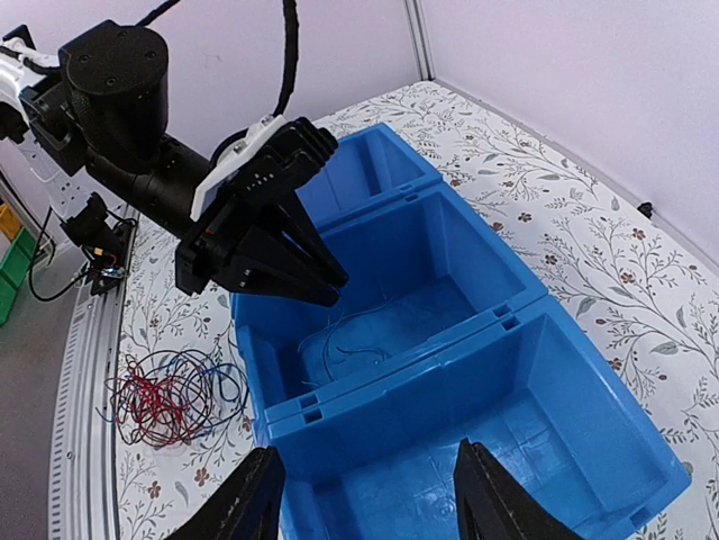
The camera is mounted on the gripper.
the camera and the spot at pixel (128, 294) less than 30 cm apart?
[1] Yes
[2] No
[2] No
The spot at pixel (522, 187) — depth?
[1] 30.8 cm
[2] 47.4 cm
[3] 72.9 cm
[2] 47.4 cm
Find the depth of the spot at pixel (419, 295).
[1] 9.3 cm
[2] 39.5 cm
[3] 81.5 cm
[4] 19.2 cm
[2] 39.5 cm
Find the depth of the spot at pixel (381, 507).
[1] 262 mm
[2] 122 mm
[1] 262 mm
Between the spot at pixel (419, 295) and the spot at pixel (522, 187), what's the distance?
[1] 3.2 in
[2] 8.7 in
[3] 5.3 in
[2] 8.7 in
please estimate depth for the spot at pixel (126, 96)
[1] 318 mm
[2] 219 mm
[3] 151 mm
[3] 151 mm
